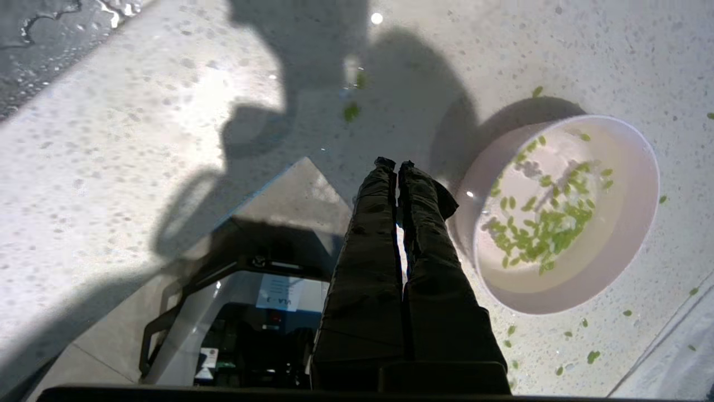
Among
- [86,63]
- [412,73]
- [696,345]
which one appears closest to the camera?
[86,63]

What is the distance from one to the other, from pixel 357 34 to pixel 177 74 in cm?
9.5

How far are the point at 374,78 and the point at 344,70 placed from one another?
1.8 centimetres

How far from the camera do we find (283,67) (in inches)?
7.55

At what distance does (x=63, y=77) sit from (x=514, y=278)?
285mm

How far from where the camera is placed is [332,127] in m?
0.210

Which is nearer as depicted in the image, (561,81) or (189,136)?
(189,136)

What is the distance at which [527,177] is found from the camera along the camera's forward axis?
24.1 cm

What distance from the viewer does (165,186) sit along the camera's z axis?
7.70 inches

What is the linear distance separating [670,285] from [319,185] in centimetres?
35.5

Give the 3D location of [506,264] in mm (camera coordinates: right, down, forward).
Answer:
(106, 41, 256)

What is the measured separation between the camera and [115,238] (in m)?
0.198

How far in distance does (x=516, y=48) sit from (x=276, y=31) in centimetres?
14.5

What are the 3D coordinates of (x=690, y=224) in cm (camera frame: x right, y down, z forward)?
(30.0, 1.6, 32.4)

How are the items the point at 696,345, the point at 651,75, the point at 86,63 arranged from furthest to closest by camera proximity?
the point at 696,345 → the point at 651,75 → the point at 86,63

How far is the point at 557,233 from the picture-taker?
255mm

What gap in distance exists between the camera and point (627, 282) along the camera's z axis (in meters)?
0.327

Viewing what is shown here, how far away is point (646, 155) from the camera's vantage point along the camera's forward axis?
0.216 meters

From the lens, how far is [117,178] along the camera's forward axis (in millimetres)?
188

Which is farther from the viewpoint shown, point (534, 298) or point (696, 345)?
point (696, 345)

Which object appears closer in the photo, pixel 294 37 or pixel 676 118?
pixel 294 37

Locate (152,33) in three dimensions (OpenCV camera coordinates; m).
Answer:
(-0.097, -0.082, 0.171)

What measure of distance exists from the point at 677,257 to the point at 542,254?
0.600 feet
